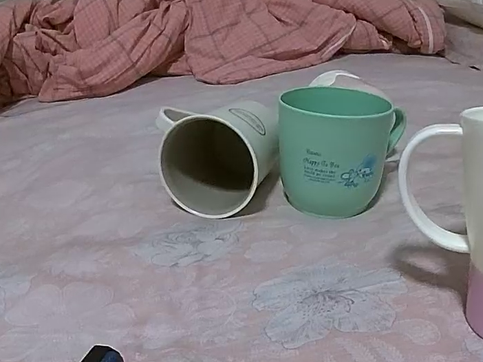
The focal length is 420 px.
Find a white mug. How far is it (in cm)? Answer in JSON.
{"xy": [217, 157], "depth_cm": 37.3}
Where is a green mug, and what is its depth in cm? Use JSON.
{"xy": [339, 135], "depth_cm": 28.8}
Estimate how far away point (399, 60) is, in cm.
97.3
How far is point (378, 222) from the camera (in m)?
0.30
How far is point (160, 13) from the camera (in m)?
0.89
